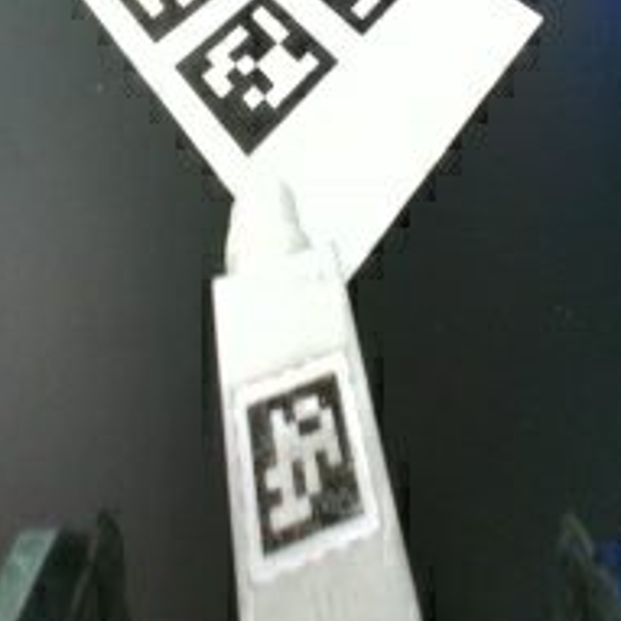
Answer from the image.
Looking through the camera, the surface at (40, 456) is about 0.139 meters away.
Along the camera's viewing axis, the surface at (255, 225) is 0.132 meters out.
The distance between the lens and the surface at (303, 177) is 0.180 meters.
